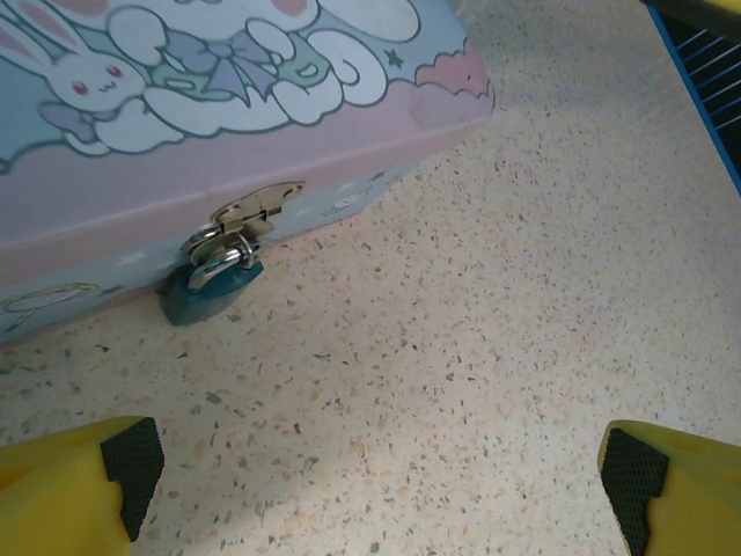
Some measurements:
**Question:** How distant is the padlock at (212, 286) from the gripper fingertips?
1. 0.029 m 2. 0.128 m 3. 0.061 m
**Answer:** 3. 0.061 m

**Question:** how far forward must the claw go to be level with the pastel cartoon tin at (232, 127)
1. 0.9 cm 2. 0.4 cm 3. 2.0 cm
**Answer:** 3. 2.0 cm

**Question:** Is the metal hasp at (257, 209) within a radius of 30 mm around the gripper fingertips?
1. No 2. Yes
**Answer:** 1. No

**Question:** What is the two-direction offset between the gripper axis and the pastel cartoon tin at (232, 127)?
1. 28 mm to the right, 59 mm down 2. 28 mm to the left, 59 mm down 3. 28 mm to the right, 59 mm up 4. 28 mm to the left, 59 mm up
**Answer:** 4. 28 mm to the left, 59 mm up

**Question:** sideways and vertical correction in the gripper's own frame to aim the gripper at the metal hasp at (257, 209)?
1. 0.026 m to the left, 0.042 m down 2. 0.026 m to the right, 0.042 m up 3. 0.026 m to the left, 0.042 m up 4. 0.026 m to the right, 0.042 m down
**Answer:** 3. 0.026 m to the left, 0.042 m up

